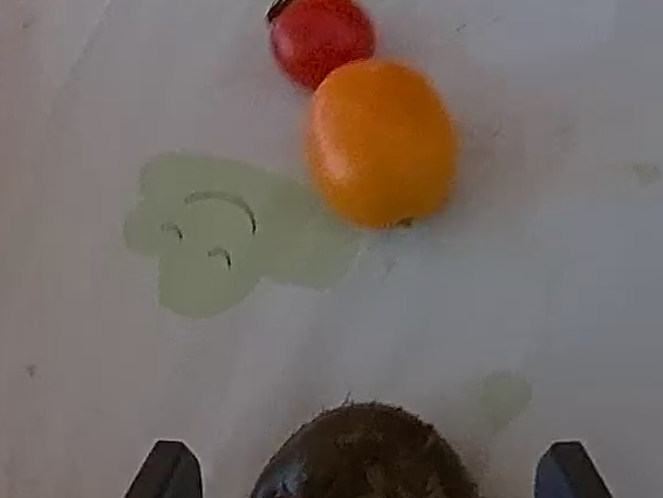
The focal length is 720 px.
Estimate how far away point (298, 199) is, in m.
0.18
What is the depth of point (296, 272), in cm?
17.3
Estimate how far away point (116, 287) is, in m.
0.18
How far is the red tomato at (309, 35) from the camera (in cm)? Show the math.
Actual span ≈ 2.6 cm
Edges: (273, 56), (360, 7)
Span in pixels = sqrt((360 - 273)^2 + (56 - 7)^2) = 100 px
Distance from the camera = focal length * actual span / span in pixels = 720 * 2.6 / 100 = 18.7 cm
